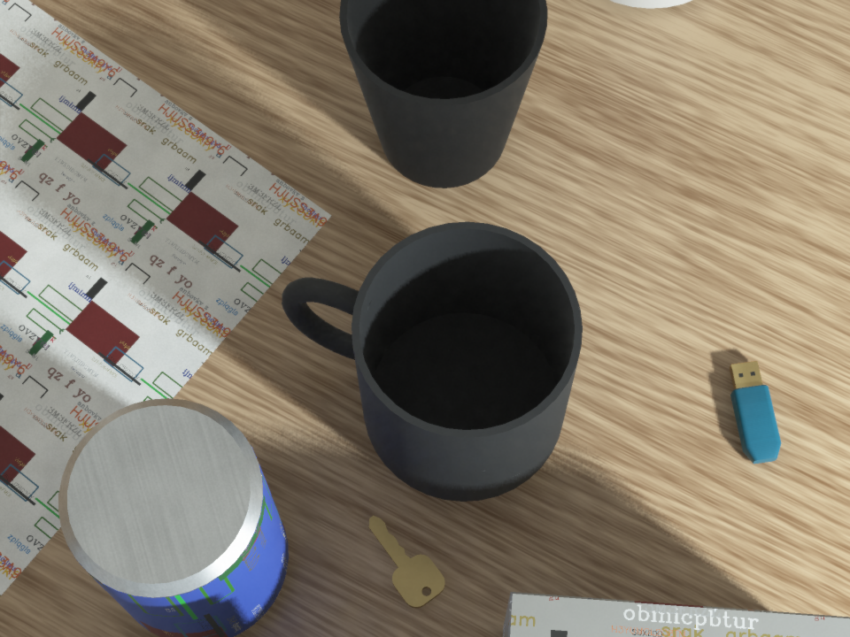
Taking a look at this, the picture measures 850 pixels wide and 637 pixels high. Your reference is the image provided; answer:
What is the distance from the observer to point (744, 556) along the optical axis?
0.665 m

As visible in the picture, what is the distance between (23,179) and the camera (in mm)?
732

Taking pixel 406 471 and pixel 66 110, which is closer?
pixel 406 471

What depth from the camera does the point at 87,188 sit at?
0.730 meters

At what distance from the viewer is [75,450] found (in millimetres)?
574

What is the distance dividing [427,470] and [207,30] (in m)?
0.258

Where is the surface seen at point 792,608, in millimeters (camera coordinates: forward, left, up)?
(657, -153, -121)

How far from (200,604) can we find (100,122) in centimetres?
26.7

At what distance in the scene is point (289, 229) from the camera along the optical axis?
721 mm

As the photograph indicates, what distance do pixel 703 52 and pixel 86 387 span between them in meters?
0.329

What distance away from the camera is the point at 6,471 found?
68.1 cm

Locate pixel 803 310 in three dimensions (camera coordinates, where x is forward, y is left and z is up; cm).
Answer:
(70.5, -17.0, 0.3)

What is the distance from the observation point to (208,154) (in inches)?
28.97

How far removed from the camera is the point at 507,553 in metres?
0.667

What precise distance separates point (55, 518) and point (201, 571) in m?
0.144

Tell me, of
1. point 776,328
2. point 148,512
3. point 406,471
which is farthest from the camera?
point 776,328

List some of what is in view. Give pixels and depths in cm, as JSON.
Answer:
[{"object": "mug", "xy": [456, 356], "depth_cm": 69.4}, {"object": "plug", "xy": [754, 413], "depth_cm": 67.8}]

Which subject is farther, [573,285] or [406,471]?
[573,285]
